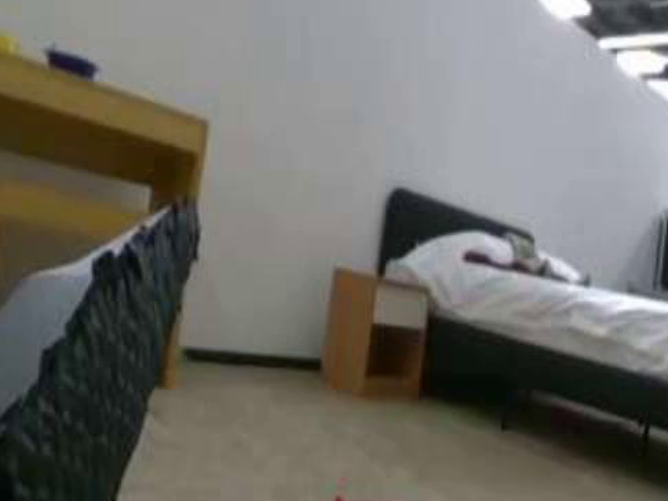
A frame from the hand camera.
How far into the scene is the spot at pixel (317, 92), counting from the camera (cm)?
339.5 cm.
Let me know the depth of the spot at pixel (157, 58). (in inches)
114.1 in.
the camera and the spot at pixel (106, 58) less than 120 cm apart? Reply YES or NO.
NO.
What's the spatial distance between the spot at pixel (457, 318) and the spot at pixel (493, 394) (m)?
0.480 m.
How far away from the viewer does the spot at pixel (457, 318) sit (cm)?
324.9 cm.
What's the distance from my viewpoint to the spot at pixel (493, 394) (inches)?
138.1 in.
